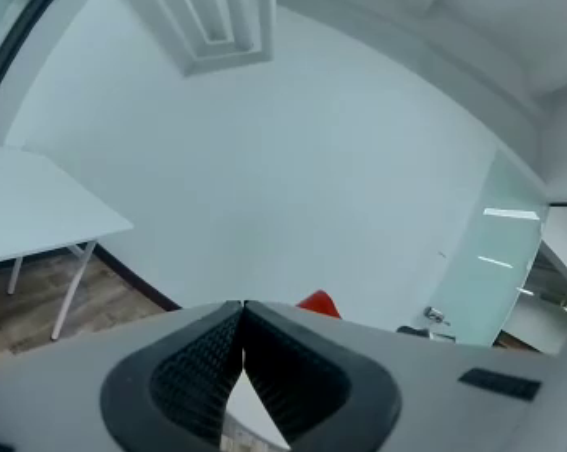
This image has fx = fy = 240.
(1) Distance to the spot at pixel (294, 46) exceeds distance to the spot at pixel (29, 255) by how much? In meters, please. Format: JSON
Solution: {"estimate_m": 0.49}
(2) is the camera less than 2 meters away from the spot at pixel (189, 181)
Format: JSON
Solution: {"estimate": true}
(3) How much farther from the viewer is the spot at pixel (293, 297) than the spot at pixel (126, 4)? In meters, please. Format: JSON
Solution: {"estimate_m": 0.99}
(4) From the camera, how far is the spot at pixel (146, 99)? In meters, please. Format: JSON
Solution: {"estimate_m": 1.24}
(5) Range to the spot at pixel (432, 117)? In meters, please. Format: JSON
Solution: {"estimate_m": 1.57}
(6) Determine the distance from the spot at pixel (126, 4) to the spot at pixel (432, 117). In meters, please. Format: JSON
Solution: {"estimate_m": 2.03}
